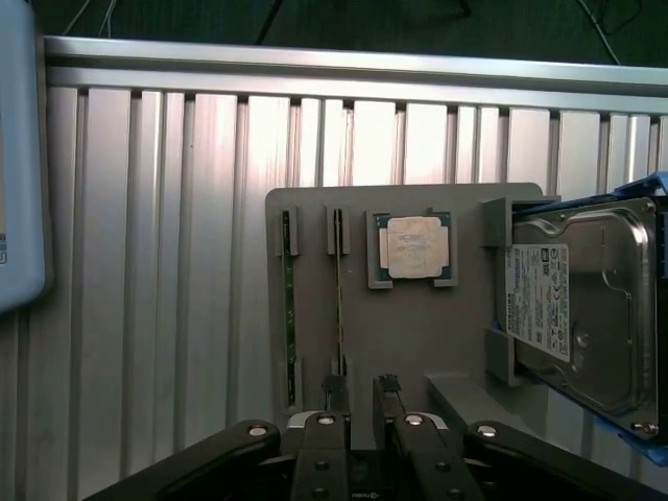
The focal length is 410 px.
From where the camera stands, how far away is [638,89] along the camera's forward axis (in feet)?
1.041

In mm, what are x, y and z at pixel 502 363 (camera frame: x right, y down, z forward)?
(116, 74, 280)

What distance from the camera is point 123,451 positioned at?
30.9 cm

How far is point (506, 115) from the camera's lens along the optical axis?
31.6 centimetres

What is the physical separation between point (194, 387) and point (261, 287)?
0.092 m

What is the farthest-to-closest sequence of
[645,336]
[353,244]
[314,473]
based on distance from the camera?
[353,244] > [645,336] > [314,473]

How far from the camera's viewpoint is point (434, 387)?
0.290 metres

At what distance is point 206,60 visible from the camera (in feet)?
1.004

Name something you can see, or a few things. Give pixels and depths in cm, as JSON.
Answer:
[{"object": "grey parts tray", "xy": [418, 334], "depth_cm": 30.5}, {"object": "hard drive", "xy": [579, 312], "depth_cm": 20.1}, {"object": "silver processor chip", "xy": [415, 247], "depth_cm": 29.1}]

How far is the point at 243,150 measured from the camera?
12.31 inches

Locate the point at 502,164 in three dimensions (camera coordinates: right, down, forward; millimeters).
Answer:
(131, -70, 315)

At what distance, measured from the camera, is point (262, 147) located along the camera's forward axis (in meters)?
0.310

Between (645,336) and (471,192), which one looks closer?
(645,336)

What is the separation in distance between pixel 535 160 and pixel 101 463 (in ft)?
1.329

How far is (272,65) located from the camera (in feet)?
1.009

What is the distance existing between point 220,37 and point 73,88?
95.7 cm

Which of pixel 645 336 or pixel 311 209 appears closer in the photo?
pixel 645 336

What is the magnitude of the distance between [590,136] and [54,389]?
0.454m
